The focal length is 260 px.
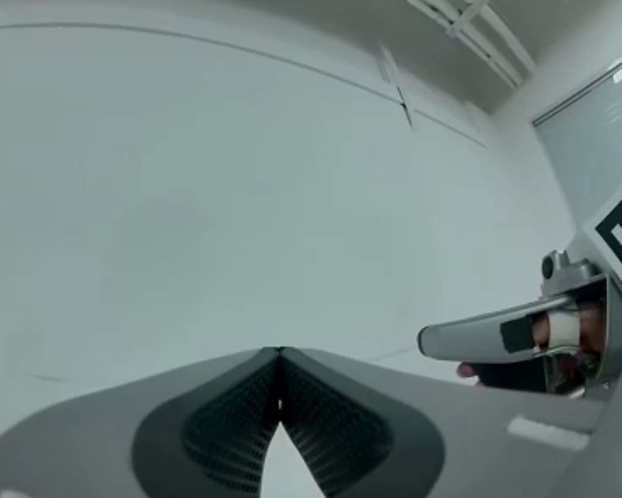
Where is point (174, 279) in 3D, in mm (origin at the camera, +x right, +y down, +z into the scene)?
(-299, 73, 516)

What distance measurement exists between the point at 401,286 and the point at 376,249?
0.465 ft

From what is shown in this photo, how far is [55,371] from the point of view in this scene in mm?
346

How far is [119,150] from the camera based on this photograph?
52.9cm

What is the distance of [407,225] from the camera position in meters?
0.891

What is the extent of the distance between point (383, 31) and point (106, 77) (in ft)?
5.556

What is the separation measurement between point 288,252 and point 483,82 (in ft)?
7.894

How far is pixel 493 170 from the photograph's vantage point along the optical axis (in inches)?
56.76

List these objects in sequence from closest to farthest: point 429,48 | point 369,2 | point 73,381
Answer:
point 73,381 < point 369,2 < point 429,48

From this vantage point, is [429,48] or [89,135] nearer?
[89,135]

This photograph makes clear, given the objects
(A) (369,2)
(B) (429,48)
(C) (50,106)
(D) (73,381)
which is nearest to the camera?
(D) (73,381)

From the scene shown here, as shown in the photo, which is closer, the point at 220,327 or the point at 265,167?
the point at 220,327

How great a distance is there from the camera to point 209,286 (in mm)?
547

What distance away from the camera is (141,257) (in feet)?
1.623

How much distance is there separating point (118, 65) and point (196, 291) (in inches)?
32.01

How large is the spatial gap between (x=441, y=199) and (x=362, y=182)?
1.379 feet

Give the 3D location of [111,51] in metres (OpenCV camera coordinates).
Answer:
(-0.694, -0.696, 0.584)

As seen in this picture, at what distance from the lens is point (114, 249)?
471 millimetres

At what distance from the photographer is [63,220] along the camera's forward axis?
1.401 feet

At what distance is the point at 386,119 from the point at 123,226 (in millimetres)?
1119

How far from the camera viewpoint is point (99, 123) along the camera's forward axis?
517mm

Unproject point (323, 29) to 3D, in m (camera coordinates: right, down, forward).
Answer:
(0.110, -1.247, 1.172)

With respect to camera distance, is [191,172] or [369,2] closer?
[191,172]
